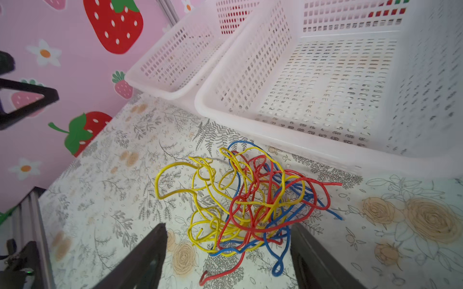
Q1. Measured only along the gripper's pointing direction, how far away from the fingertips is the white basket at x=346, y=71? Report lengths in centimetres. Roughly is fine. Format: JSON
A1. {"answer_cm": 24}

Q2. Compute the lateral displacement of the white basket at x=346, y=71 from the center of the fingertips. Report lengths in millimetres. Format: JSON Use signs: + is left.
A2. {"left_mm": -211}

